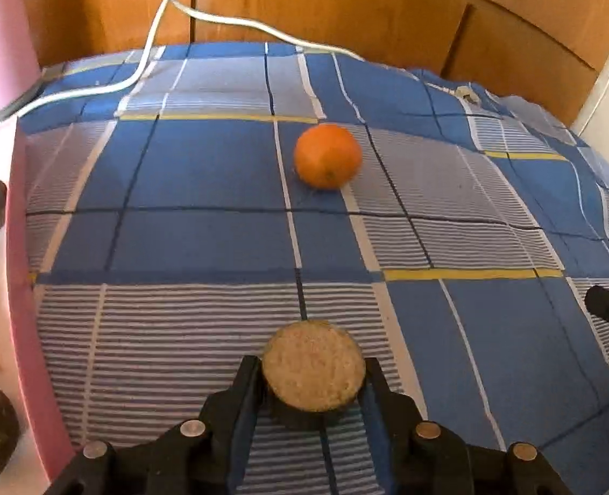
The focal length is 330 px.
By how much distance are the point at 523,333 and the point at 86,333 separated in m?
0.225

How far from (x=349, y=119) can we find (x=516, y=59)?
432 millimetres

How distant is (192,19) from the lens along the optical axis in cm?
35.2

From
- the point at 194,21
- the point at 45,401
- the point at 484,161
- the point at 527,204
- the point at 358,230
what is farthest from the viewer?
the point at 194,21

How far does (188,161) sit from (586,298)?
10.91 inches

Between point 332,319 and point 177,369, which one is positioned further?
point 332,319

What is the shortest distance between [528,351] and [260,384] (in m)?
0.149

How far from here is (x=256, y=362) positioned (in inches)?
4.06

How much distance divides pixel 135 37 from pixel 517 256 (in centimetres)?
50.9

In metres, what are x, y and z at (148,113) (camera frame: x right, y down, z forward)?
(-0.127, -0.113, 0.235)

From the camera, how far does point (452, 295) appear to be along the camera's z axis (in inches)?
6.55

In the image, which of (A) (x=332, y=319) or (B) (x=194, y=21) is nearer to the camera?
(A) (x=332, y=319)

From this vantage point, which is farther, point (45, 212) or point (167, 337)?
point (45, 212)

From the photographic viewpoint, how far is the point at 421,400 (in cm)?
12.3

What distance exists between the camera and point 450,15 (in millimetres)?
378

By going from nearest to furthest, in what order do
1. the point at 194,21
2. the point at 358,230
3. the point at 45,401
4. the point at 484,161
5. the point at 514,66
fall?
the point at 45,401
the point at 358,230
the point at 484,161
the point at 194,21
the point at 514,66

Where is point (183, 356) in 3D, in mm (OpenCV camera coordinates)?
(-49, 43, 121)

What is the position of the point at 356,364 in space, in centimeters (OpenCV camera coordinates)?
(1.6, 3.6, 9.7)

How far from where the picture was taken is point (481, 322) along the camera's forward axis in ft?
0.516

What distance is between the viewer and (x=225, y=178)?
19.8cm

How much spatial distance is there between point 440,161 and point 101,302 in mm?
267

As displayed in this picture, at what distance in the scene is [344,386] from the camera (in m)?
0.091

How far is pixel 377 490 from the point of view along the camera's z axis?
0.310ft
